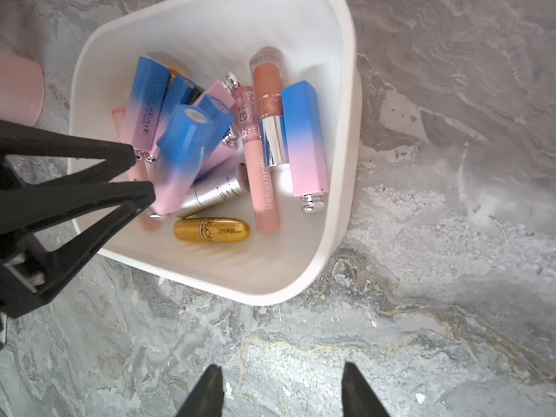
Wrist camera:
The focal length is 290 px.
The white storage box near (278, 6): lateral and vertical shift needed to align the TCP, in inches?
left: 0.2 inches, then up: 4.6 inches

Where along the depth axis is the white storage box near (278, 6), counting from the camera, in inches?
approx. 6.9 inches

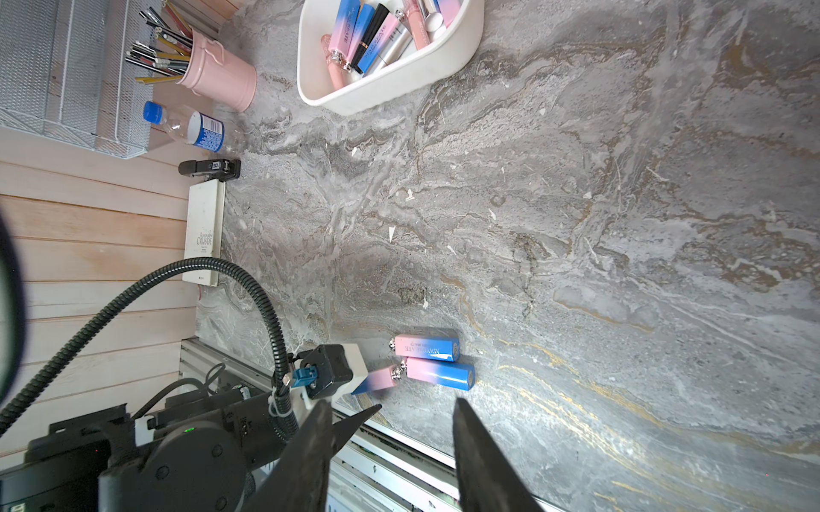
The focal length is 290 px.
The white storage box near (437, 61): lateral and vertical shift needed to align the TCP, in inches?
right: 1.6 inches, then up: 4.7 inches

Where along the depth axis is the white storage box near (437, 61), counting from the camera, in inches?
approx. 11.5 inches

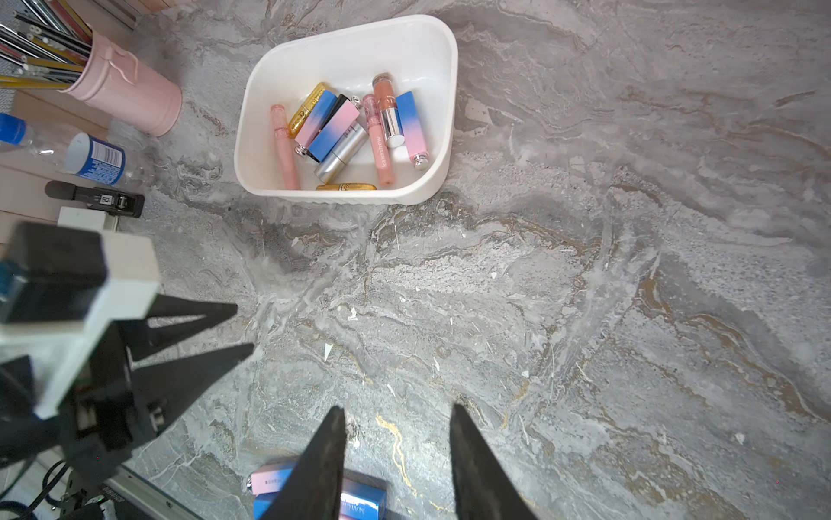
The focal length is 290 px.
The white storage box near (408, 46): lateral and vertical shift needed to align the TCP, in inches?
right: 0.3 inches, then up: 5.4 inches

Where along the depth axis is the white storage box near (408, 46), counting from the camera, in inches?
approx. 12.1 inches

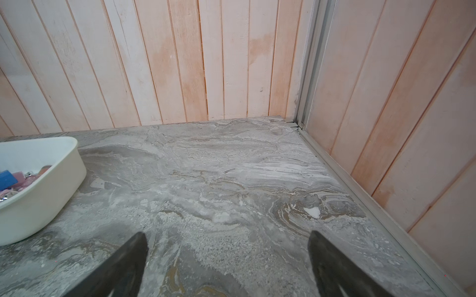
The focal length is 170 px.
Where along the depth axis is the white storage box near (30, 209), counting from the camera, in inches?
approx. 8.3 inches

